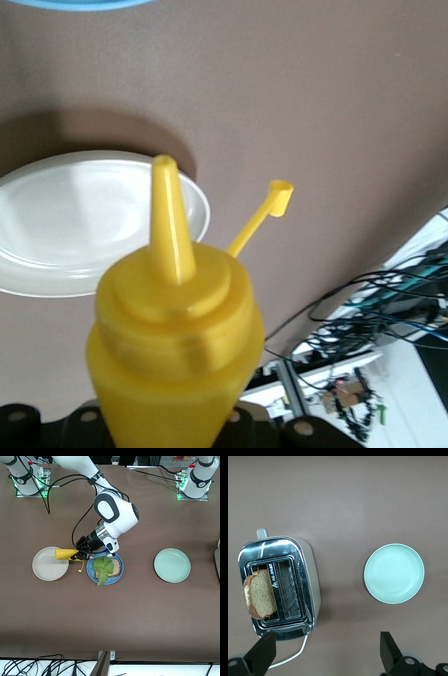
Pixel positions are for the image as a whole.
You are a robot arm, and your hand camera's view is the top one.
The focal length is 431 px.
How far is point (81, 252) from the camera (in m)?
0.406
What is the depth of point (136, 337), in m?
0.089
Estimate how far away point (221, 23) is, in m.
0.251
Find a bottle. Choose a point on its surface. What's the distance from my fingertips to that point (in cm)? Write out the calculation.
Where the fingertips would meet: at (191, 384), depth ≈ 16.4 cm
Bottle: at (175, 337), depth ≈ 8.8 cm
Ahead = object depth - fingertip depth = 8.8 - 16.4 = -7.6 cm
Right of the fingertips ≈ 0.2 cm
Down from the fingertips ≈ -3.7 cm
Straight-line distance = √(ahead² + right² + down²) = √((-7.6)² + 0.2² + (-3.7)²) = 8.5 cm
